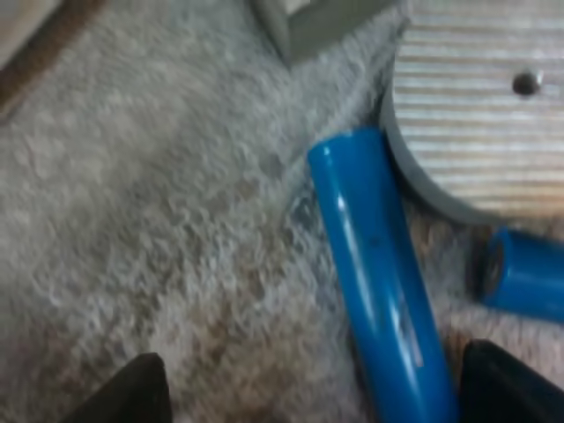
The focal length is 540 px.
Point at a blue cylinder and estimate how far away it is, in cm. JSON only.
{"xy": [398, 344], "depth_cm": 11.1}
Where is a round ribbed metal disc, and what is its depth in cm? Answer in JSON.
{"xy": [474, 101], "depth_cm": 10.2}
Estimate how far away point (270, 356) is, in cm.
12.8
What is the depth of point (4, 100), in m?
0.136
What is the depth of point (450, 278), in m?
0.127
